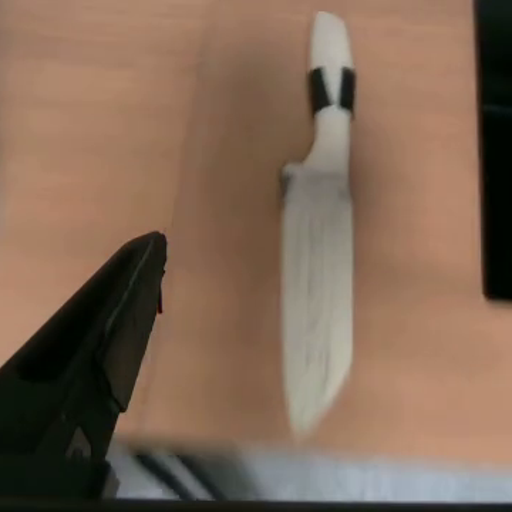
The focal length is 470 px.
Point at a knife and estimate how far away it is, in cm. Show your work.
Location: (320, 307)
Edge pixels: (282, 224), (353, 224)
Span in the image = 353 - 282 = 71 px
True span: about 4.7 cm
Distance = focal length * true span / span in the image = 470 * 4.7 / 71 = 31.1 cm
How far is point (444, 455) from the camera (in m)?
0.273
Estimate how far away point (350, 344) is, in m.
0.282
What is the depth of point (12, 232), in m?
0.298
